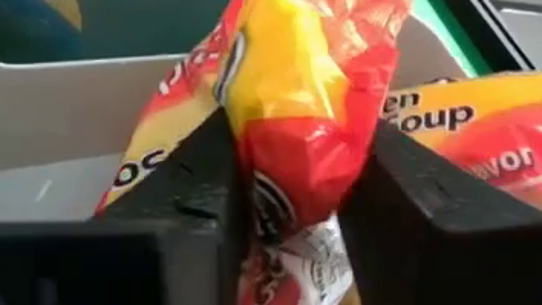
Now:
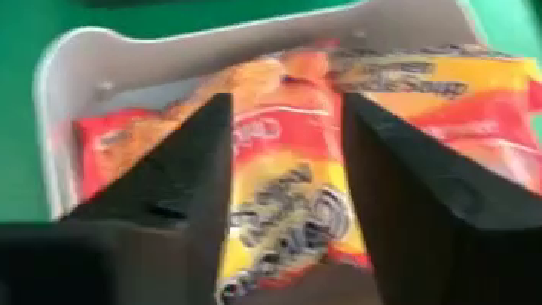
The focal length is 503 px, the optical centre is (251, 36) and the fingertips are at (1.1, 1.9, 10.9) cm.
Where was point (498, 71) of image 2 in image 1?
[513, 88]
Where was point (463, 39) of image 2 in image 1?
[453, 72]
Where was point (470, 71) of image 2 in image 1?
[474, 93]
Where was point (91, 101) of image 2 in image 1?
out of view
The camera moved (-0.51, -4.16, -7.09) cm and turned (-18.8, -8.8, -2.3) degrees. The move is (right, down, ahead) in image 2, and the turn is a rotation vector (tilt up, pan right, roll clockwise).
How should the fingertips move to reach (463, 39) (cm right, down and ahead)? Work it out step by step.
In image 1: (453, 72)
Lens distortion: small
Corrected for the turn = (453, 72) rotated by (18.8, 8.8, 2.3) degrees = (559, -89)
Parallax in y = -89 - 39 = -128 px
Pixels from centre = -89 - 36 = -125 px
Depth = (focal length × move down - pixels from centre × move ahead) / parallax = (503 × (-4.16) - (-125) × (-7.09)) / (-128) = (-2092.48 - 886.25) / (-128) = -2978.73 / (-128) = 23.3 cm
Right of the camera = (x - centre x) × depth / focal length = (463 - 251) × 23.3 / 503 = 9.8 cm
Down from the camera = (y - centre y) × depth / focal length = (39 - 36) × 23.3 / 503 = 0.1 cm
Offset = (right, down, depth) - fingertips = (9.8, 0.1, 23.3) - (1.1, 1.9, 10.9) = (8.7, -1.8, 12.4) cm
Is that point where the fingertips would close? no
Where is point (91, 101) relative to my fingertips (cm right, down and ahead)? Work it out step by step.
In image 1: out of view, so can't triangulate
Estimated depth ≈ 24.8 cm
Right of the camera = (x - centre x) × depth / focal length = (91 - 251) × 24.8 / 503 = -7.9 cm
Down from the camera = (y - centre y) × depth / focal length = (101 - 36) × 24.8 / 503 = 3.2 cm
Offset = (right, down, depth) - fingertips = (-7.9, 3.2, 24.8) - (1.1, 1.9, 10.9) = (-9.0, 1.3, 13.9) cm
Is that point where the fingertips would close? no
